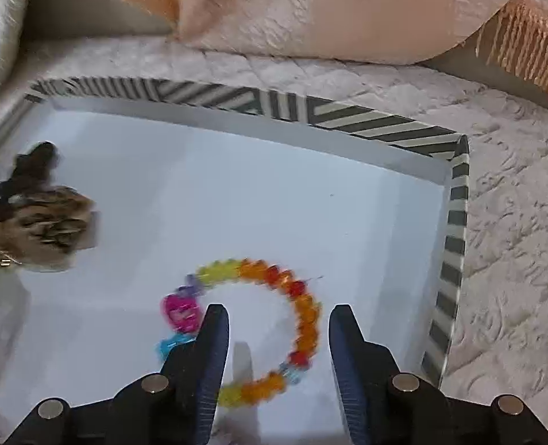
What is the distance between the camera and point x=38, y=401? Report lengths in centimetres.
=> 14.4 centimetres
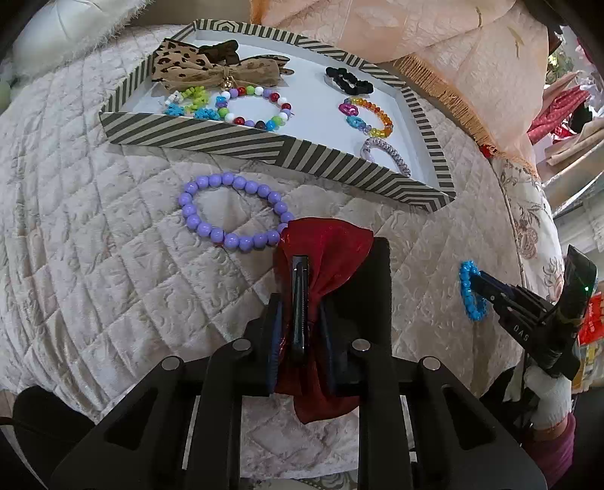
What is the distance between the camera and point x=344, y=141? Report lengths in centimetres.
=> 21.2 centimetres
